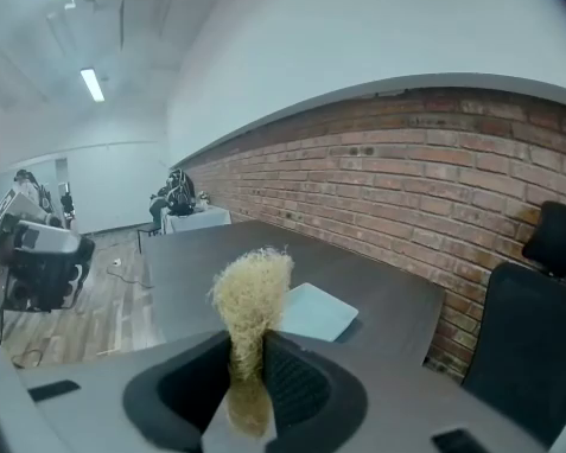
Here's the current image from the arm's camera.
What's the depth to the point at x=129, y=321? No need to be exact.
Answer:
101 cm
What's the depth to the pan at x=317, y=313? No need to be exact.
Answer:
41 cm
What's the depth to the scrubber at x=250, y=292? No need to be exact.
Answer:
10 cm
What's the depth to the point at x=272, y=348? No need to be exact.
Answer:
8 cm
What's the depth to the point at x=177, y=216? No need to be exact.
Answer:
142 cm
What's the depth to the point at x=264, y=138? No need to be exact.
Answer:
117 cm
